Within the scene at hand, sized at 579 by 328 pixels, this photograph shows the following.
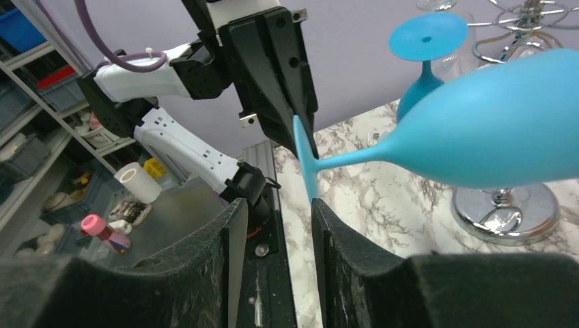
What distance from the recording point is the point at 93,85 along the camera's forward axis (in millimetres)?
466

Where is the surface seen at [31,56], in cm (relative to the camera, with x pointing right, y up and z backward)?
(-163.2, 68.7, -184.4)

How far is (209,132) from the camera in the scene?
2.786 feet

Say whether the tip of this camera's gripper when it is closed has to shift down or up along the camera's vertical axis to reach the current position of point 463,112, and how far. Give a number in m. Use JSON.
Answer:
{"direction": "up", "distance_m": 0.048}

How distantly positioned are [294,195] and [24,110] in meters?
2.359

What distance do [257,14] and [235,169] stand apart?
1.253ft

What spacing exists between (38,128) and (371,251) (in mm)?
2943

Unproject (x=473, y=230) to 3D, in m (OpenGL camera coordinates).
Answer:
(0.296, -0.105, -0.477)

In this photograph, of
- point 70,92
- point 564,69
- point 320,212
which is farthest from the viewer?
point 70,92

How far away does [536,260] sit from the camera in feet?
0.111

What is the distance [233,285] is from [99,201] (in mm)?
2726

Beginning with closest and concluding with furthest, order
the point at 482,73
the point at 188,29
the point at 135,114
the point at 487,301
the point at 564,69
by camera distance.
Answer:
the point at 487,301
the point at 564,69
the point at 482,73
the point at 135,114
the point at 188,29

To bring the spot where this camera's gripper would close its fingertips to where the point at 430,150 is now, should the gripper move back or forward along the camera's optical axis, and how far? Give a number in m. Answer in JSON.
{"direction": "forward", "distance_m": 0.026}

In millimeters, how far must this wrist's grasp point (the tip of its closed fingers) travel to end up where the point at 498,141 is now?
120

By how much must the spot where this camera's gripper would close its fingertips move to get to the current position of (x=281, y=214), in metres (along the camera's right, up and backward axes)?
(-0.016, -0.090, -0.521)

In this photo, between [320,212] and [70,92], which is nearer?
[320,212]

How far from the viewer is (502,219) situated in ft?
1.511

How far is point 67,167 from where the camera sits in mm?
2644

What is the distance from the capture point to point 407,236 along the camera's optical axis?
0.521m

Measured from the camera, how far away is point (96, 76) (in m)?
0.458

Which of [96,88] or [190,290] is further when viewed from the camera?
[96,88]

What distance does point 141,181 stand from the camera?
85.5 cm

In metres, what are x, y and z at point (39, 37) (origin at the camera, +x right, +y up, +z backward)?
(-1.521, 0.775, -1.770)

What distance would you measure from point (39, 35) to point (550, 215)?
2.467 m

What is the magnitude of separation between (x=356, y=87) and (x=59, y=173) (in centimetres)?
279.4

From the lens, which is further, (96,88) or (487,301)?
(96,88)

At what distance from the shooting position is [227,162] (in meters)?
0.584
